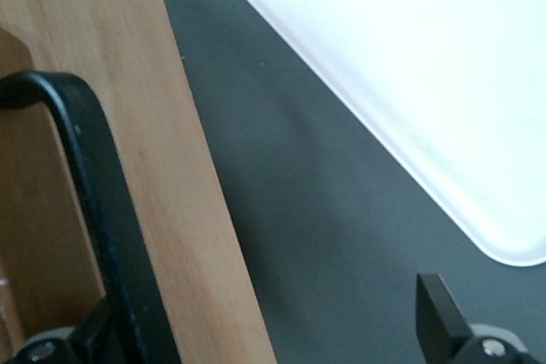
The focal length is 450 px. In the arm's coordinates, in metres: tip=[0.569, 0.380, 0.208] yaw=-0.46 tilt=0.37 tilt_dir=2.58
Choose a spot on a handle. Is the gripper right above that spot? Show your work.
Handle: pixel (103, 197)
Spot straight below the gripper: (395, 167)
Offset right in the image ≈ -0.027 m
Offset up in the image ≈ 0.039 m, after correcting for the viewing angle (in raw pixels, the point is below the landing spot)
Image right, in the arm's axes = (cos(yaw), sin(yaw)) = (cos(-0.46), sin(-0.46)) = (0.896, -0.444)
Image up, in the arm's axes = (-sin(yaw), cos(yaw)) = (0.444, 0.896)
Move = offset right × image right + offset up × image up = -0.027 × (0.896, -0.444) + 0.039 × (0.444, 0.896) = (-0.007, 0.047) m
New position = tip + move = (0.569, 0.380) + (-0.007, 0.047) = (0.562, 0.427) m
Distance to move = √((-0.007)² + 0.047²) = 0.048 m
Lined up (within 0.02 m)? 0.048 ≥ 0.02, so no
